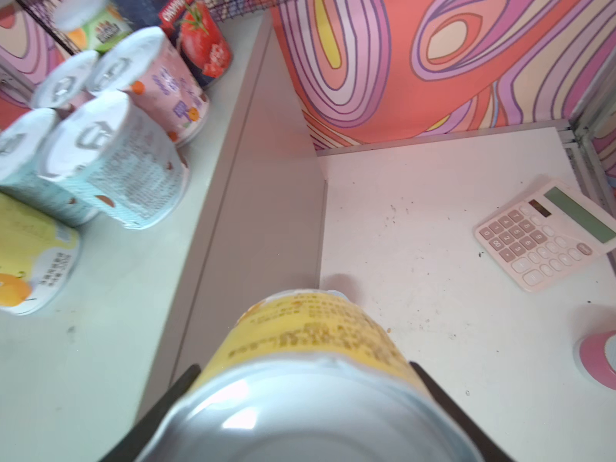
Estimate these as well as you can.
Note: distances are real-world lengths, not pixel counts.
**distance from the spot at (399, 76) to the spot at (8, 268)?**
I'd say 23.6 in.

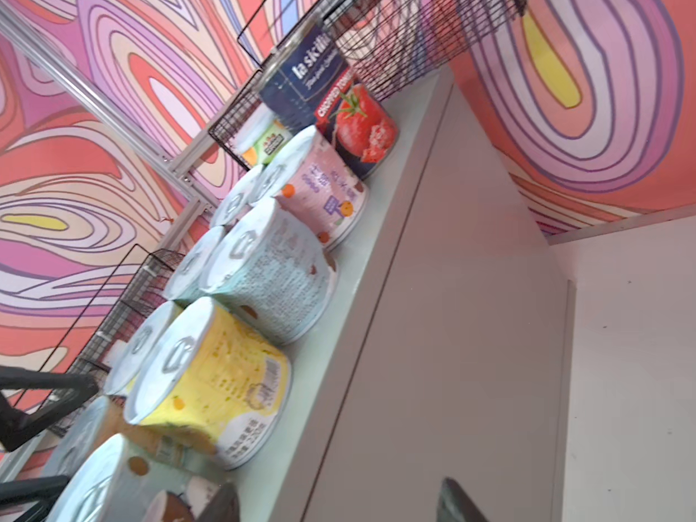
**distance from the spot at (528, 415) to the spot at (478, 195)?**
I'd say 8.3 in.

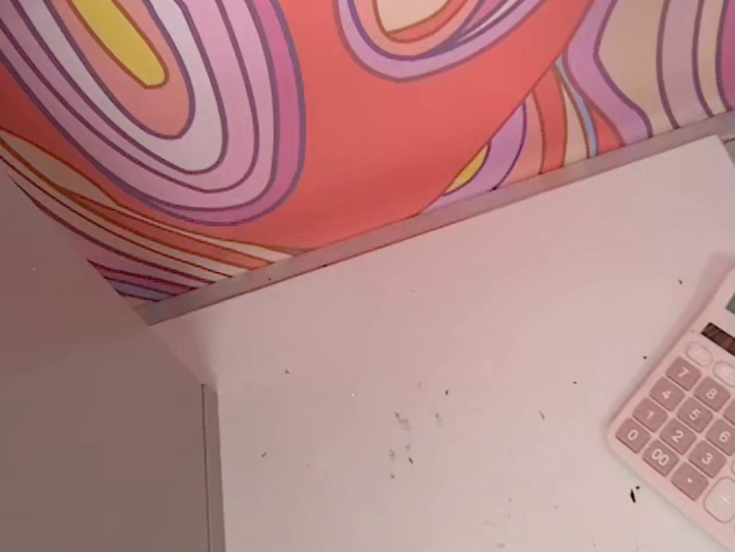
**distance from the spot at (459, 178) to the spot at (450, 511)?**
I'd say 10.9 in.

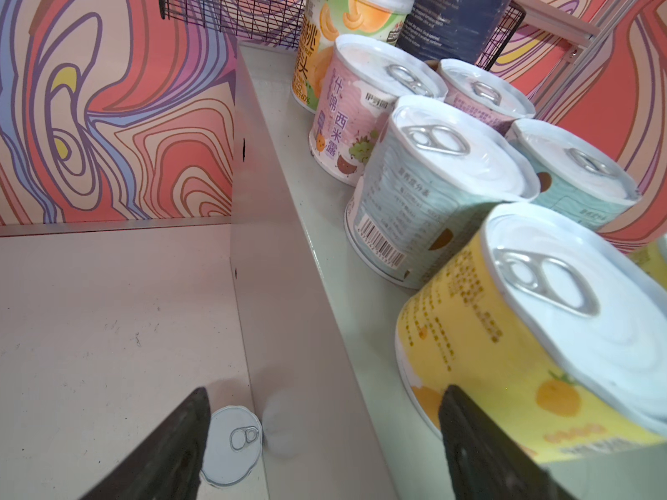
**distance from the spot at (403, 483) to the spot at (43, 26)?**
I'd say 21.2 in.

